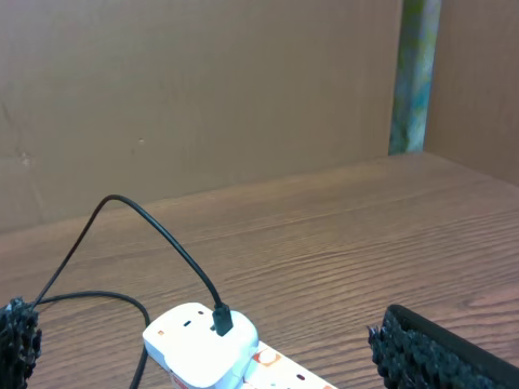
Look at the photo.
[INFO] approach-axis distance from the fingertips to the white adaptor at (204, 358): 4.2 in
